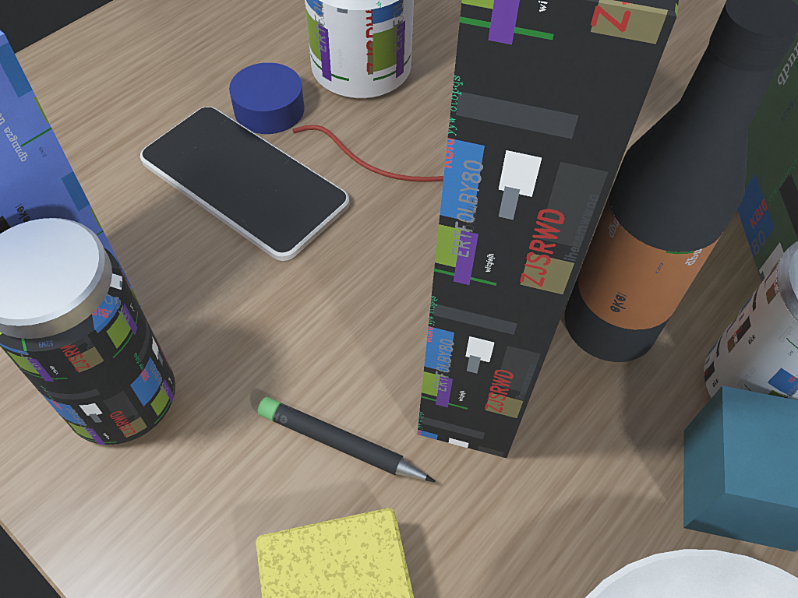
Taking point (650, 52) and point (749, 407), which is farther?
point (749, 407)

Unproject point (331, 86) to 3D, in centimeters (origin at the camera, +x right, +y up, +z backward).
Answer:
(-5.3, 16.7, -58.3)

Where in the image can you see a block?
[743,469]

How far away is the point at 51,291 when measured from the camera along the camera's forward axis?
32.5 cm

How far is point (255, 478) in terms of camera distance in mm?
419

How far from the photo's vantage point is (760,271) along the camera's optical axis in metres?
0.502

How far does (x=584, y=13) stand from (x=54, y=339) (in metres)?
0.263

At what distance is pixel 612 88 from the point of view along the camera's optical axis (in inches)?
8.00

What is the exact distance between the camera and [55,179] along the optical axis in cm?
36.8

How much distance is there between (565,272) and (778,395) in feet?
0.648

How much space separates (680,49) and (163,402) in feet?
1.675

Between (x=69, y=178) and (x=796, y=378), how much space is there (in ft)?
1.262

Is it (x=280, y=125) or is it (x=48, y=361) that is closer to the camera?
(x=48, y=361)

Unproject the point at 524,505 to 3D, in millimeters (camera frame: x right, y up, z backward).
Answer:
(70, -116, -413)

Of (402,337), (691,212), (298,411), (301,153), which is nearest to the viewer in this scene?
(691,212)

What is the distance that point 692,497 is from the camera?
40.3cm

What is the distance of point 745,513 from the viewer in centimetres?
37.4

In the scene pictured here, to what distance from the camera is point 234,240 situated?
51.1 cm

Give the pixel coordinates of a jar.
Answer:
(80,332)
